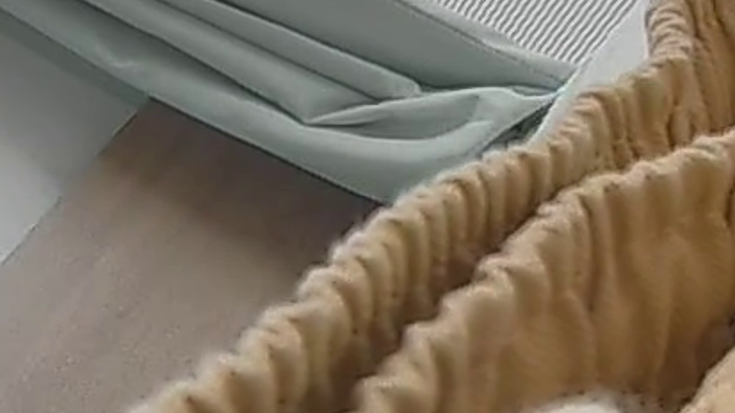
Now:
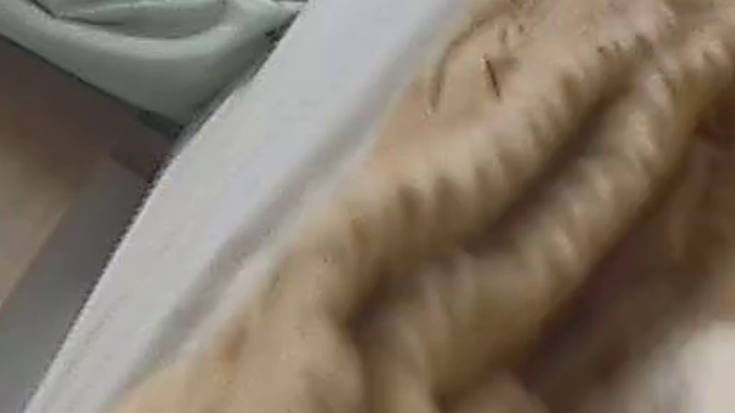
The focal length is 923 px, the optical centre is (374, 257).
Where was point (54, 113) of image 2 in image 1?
[307, 217]
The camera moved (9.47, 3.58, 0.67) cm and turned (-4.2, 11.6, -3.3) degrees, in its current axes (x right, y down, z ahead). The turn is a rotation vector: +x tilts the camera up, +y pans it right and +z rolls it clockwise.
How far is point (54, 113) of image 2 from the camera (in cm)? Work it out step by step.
Match in image 1: (307, 217)
Lens distortion: too large to triangulate
Depth: about 125.7 cm
